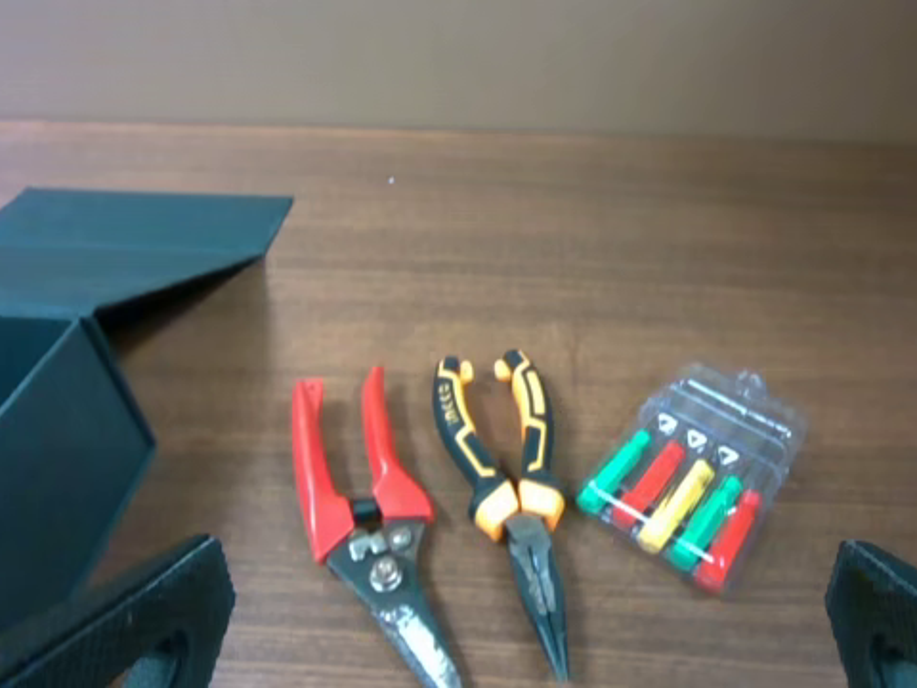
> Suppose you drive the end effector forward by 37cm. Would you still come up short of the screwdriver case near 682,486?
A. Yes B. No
B. No
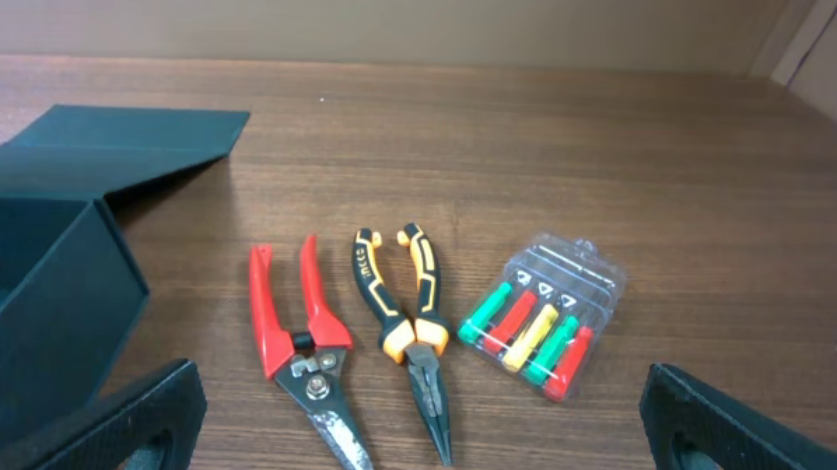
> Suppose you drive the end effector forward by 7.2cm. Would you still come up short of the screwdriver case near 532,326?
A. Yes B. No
A. Yes
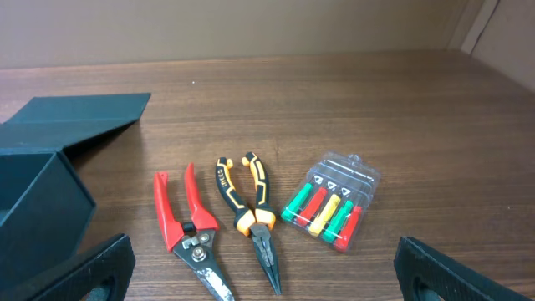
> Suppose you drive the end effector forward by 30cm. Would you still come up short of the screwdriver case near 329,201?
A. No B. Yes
A. No
